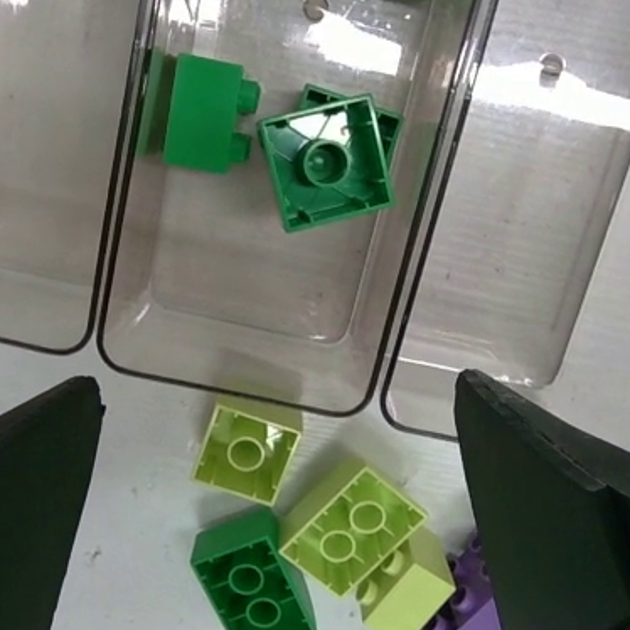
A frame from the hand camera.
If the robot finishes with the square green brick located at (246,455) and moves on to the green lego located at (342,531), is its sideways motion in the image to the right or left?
right
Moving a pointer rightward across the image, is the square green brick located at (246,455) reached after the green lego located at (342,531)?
no
